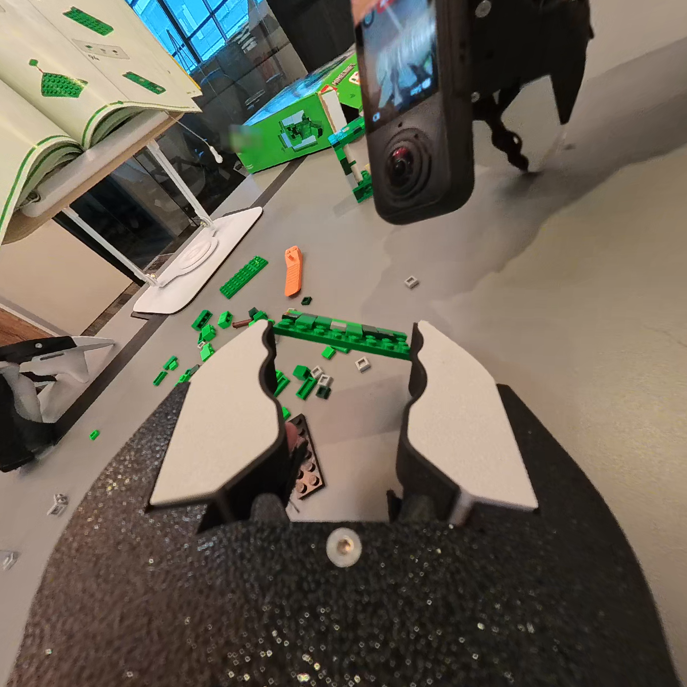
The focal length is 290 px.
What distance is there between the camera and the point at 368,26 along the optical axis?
0.117 metres

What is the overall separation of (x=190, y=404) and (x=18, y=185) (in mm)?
347

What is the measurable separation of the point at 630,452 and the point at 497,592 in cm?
11.0

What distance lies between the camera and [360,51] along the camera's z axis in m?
0.123

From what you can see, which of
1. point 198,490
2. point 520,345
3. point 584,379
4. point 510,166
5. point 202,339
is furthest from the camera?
point 202,339

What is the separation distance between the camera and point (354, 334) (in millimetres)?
136

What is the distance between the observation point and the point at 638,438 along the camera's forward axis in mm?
115

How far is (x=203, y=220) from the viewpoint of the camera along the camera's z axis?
0.490 meters

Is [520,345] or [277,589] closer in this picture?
[277,589]

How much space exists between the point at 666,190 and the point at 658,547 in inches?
7.52

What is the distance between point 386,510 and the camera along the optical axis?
13.8 cm

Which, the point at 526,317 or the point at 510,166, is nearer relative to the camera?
the point at 526,317

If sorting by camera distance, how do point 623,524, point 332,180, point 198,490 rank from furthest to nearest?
point 332,180 → point 623,524 → point 198,490

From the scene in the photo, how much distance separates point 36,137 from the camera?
27.0 cm

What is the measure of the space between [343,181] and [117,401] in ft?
1.244

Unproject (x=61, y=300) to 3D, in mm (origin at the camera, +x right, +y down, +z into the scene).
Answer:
(-2793, -420, 2864)

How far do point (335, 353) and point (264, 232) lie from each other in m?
0.281

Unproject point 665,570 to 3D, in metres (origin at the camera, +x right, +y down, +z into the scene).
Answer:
(0.101, 0.072, 0.093)

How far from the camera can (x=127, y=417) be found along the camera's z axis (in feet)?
0.943

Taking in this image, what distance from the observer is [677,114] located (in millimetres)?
202

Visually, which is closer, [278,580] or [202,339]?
[278,580]

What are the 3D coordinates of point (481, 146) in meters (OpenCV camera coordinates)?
(0.136, -0.194, 0.291)

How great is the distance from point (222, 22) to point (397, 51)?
5541 mm
